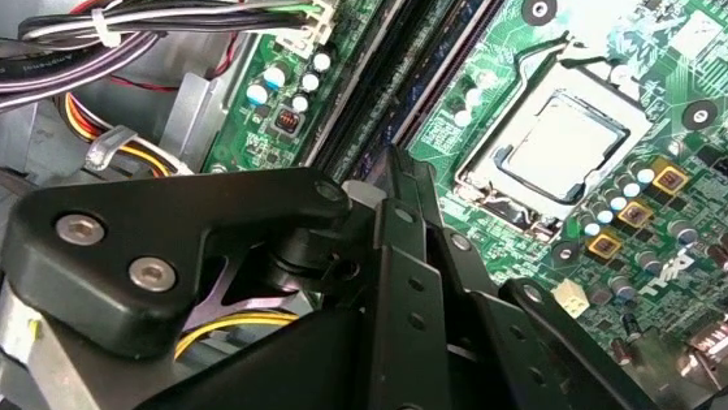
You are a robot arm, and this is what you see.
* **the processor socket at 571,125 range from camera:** 7.6 in.
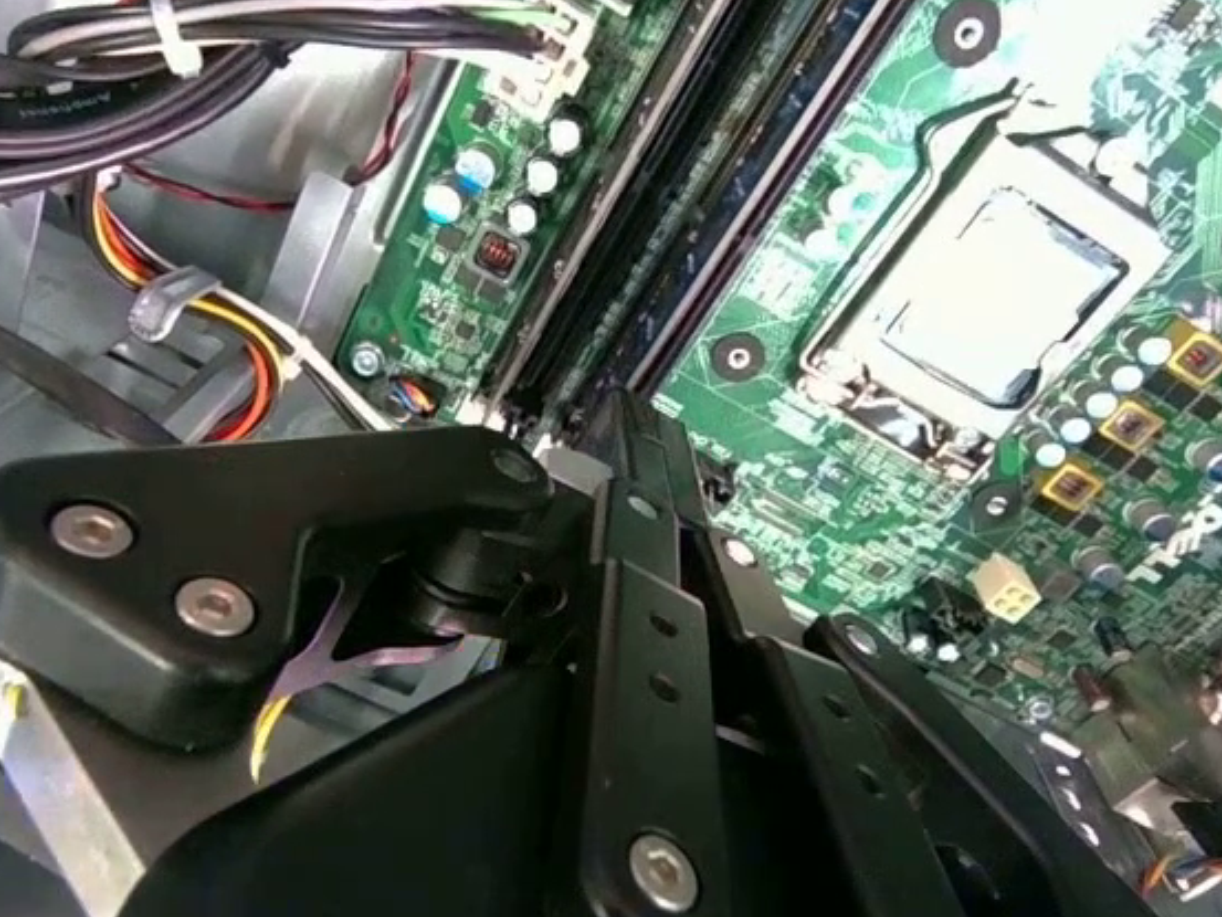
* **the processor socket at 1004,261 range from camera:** 7.0 in.
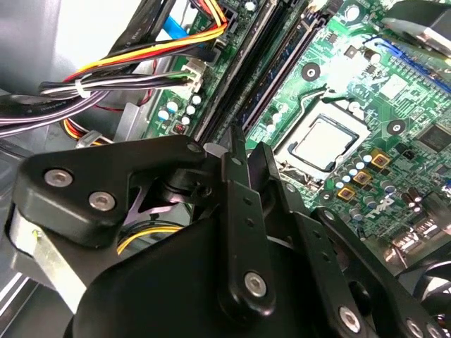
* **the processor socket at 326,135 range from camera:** 7.9 in.
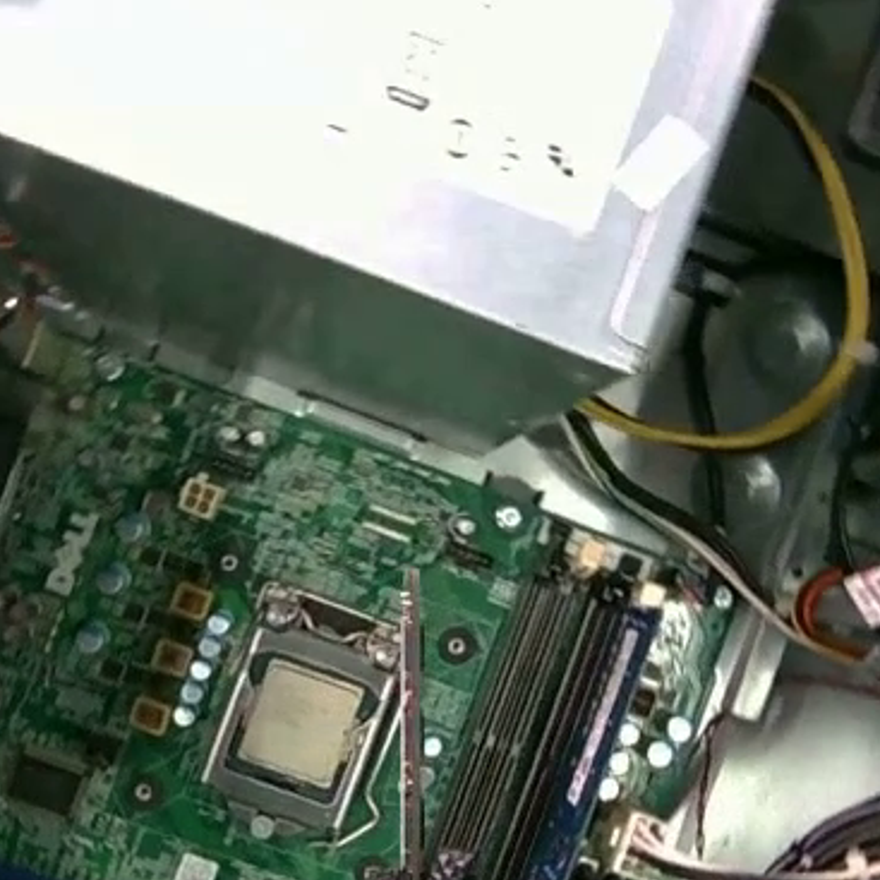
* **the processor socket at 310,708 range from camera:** 11.4 in.
